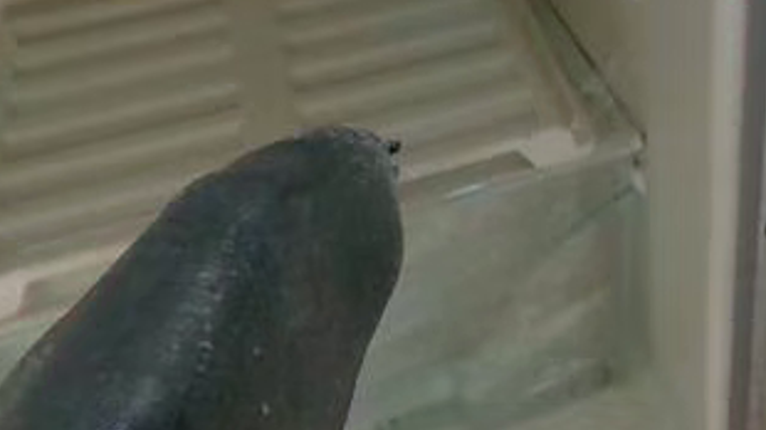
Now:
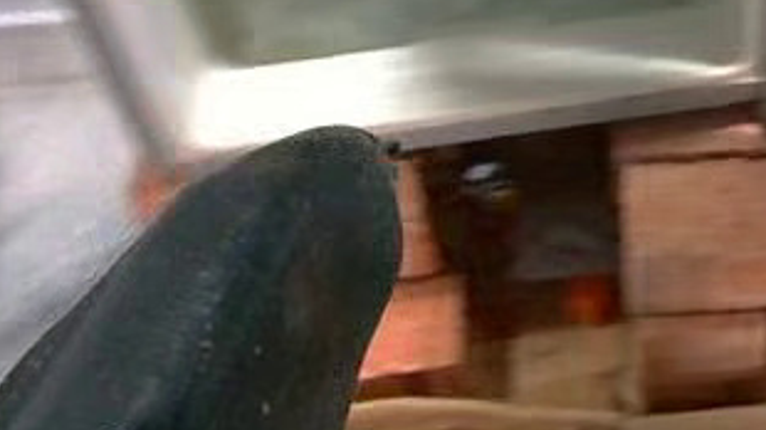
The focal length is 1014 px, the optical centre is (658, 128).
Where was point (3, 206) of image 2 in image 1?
out of view
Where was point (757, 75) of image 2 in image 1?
out of view
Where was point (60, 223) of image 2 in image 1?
out of view
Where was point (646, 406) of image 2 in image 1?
out of view
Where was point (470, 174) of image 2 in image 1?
out of view
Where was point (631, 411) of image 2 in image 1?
out of view
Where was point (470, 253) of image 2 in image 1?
out of view
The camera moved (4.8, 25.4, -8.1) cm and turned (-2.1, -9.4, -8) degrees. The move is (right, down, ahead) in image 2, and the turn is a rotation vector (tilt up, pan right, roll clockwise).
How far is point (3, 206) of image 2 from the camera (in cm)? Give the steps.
Match in image 1: out of view, so can't triangulate
Depth by eye ≈ 98.6 cm
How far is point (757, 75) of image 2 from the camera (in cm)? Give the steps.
Match in image 1: out of view, so can't triangulate
Depth by eye ≈ 73.4 cm
